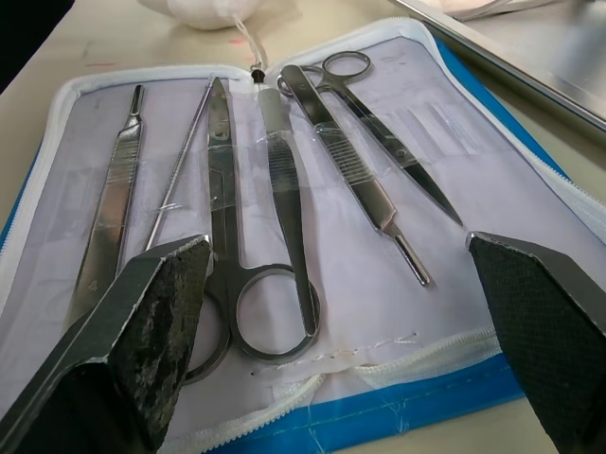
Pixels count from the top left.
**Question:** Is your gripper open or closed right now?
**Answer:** It's open.

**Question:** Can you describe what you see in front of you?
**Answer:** An open zip-up case with a blue edge lies on a pale surface, holding metal dissection-style tools such as scissors, tweezers and scalpel handles.

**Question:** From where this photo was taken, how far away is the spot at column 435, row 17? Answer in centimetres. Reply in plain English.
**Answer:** 20.2 cm, roughly.

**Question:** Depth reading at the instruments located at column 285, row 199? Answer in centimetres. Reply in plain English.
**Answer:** 11.7 cm.

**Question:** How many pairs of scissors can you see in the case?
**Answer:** Two pairs.

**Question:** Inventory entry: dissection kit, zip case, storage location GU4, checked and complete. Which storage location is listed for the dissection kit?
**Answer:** The dissection kit's storage location is GU4.

